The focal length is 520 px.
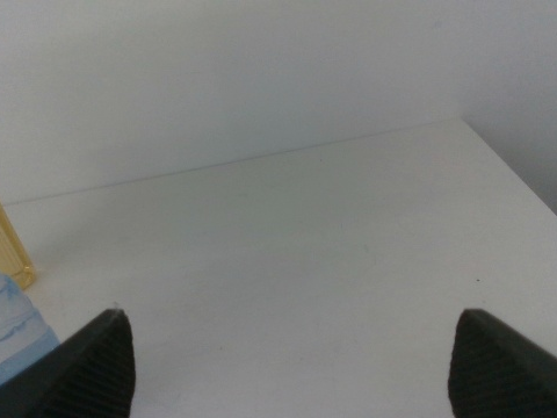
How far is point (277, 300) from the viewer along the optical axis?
0.397 meters

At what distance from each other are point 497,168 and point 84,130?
45.8cm

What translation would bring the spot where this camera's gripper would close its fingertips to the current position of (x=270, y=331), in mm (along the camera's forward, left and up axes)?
(249, 8, -53)

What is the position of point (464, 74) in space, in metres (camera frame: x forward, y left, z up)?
(0.613, -0.213, 0.153)

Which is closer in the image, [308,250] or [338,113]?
[308,250]

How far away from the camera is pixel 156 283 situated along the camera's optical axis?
1.457 ft

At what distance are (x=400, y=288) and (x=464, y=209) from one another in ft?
0.396

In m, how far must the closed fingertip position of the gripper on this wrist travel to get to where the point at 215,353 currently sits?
0.251

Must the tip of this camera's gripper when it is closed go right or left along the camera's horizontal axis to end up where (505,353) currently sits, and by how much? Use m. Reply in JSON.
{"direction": "right", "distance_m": 0.038}

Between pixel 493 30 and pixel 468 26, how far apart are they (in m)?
0.029

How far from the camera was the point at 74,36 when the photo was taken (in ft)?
1.863

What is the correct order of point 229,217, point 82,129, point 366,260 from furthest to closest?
point 82,129 > point 229,217 > point 366,260

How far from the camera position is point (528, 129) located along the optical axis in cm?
65.0

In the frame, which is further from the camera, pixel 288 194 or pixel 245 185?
pixel 245 185

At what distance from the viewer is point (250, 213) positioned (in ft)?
1.723

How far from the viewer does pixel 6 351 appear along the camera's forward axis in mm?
248

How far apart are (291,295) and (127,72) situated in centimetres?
34.3

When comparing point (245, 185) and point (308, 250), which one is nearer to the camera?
point (308, 250)

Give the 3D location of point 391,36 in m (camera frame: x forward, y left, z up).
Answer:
(0.587, -0.124, 0.190)

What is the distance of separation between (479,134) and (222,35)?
0.330m

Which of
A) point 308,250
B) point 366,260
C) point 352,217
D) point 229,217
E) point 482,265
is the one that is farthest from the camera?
point 229,217

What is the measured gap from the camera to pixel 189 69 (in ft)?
1.940

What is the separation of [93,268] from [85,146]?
0.206 m

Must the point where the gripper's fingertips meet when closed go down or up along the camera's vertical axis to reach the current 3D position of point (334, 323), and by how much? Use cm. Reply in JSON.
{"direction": "down", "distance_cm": 4.6}

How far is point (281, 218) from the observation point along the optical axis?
505mm

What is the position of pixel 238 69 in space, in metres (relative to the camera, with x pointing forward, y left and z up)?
(0.595, 0.045, 0.159)

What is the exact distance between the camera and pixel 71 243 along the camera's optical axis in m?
0.538
